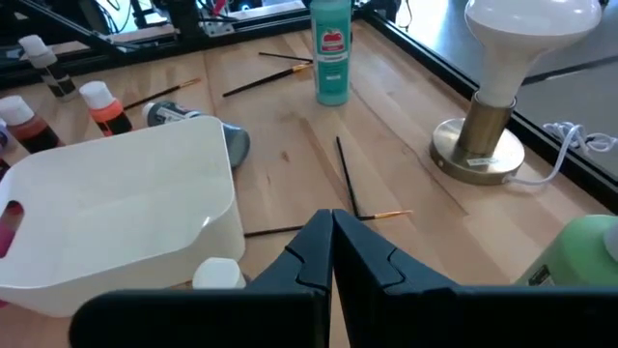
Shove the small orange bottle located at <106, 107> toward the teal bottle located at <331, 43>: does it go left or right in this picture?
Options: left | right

right

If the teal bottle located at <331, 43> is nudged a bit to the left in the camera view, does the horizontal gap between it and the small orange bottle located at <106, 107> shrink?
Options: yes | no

yes

